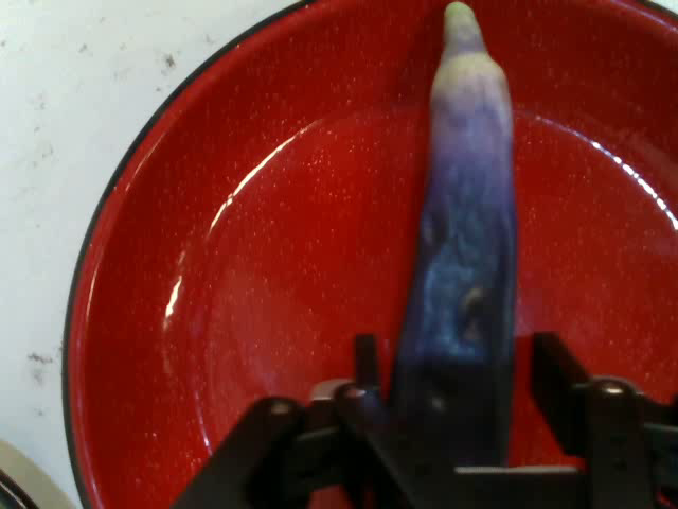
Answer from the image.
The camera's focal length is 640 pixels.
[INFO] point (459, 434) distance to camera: 202 millimetres.
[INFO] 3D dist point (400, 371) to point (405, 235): 47 millimetres.
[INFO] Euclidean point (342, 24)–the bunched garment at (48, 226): Not in this picture.
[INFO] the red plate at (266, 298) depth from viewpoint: 225 millimetres.
